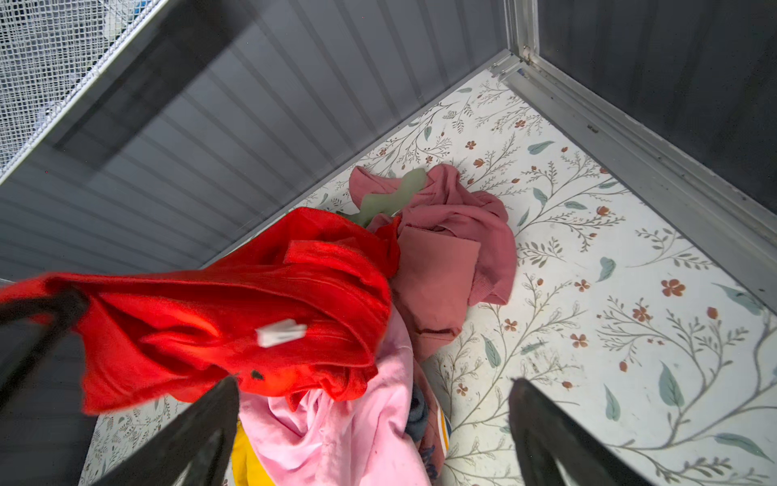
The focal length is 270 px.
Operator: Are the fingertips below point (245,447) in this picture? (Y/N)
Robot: N.
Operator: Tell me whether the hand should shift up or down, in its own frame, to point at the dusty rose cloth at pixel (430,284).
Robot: Down.
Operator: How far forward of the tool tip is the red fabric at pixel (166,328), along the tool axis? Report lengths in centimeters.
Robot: 6.6 cm.
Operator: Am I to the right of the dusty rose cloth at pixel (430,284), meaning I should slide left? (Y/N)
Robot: N.
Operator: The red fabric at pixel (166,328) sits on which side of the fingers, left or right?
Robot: Left.
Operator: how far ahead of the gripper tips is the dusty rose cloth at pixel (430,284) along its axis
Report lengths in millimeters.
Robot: 195 mm.
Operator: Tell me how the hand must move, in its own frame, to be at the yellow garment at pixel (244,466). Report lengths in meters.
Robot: Left 0.163 m, down 0.314 m, forward 0.127 m.
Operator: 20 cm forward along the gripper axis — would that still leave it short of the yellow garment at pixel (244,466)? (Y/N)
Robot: N.
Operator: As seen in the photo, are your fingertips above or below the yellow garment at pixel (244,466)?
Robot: Above.
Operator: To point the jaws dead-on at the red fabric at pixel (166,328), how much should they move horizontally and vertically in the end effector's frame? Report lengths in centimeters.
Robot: Left 12.6 cm, down 3.5 cm.
